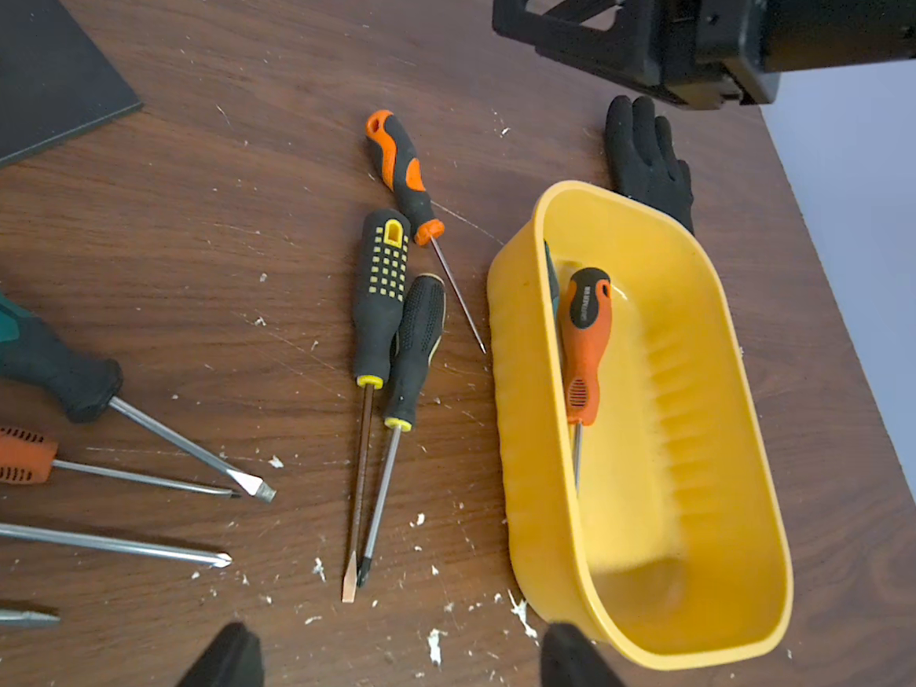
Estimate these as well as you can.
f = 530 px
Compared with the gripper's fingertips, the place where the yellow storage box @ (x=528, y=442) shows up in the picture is higher.
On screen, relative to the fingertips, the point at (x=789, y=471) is higher.
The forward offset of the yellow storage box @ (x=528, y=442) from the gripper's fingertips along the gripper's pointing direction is 16.1 cm.
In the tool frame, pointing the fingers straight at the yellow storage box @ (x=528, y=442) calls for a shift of 7.0 cm right and 8.8 cm down.
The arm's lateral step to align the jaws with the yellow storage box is 7.0 cm right.
